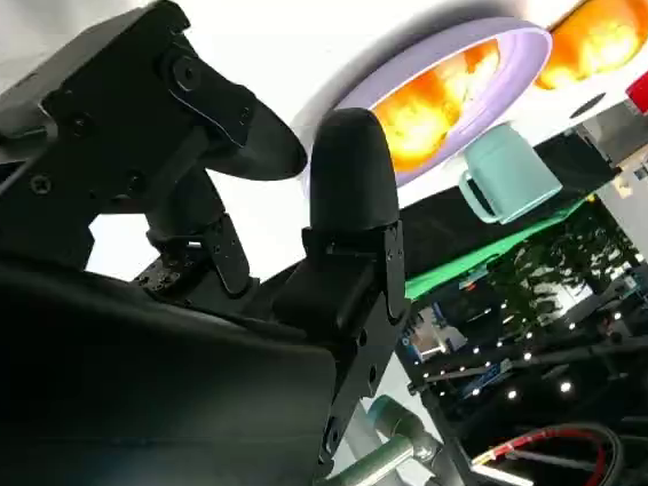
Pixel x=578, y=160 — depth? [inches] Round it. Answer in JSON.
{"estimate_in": 43}
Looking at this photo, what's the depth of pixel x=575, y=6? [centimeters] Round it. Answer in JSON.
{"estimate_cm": 31}
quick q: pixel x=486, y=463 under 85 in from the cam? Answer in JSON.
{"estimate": false}
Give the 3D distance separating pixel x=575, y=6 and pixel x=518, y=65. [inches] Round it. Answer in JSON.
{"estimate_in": 2}
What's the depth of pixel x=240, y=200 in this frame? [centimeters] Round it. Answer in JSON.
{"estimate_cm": 32}
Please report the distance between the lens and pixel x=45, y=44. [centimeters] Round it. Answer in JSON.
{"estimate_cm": 14}
